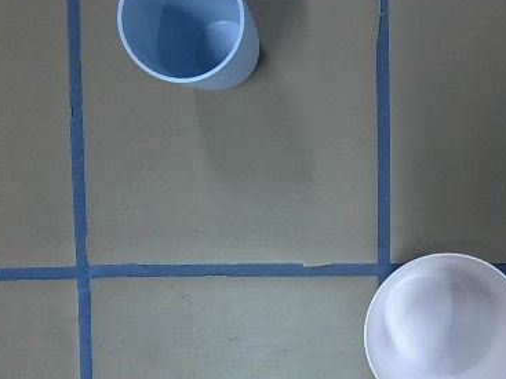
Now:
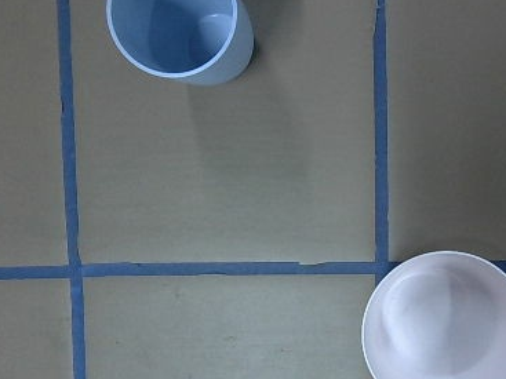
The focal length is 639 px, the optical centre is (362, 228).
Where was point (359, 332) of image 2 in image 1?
[361, 333]
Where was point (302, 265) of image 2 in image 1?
[306, 267]
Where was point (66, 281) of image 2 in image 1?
[74, 282]
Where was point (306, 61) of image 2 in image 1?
[311, 67]
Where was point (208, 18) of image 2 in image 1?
[216, 25]
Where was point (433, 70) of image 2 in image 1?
[435, 77]
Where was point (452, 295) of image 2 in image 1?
[453, 297]
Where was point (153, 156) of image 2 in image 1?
[160, 159]
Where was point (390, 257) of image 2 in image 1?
[392, 258]
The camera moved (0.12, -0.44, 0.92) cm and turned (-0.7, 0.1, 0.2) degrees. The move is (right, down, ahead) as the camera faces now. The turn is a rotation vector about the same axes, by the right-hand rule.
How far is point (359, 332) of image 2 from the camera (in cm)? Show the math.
Match in image 1: (361, 333)
Lens distortion: small
With the camera's turn undone = (361, 333) rotated by (0.7, -0.1, -0.2) degrees = (360, 325)
Shift in y = 325 − 332 = -7 px, too small to triangulate
Estimated depth ≈ 50.1 cm
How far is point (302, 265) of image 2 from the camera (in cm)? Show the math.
Match in image 1: (306, 267)
Lens distortion: small
With the camera's turn undone = (306, 267) rotated by (0.7, -0.1, -0.2) degrees = (305, 259)
Shift in y = 259 − 265 = -6 px, too small to triangulate
Estimated depth ≈ 49.9 cm
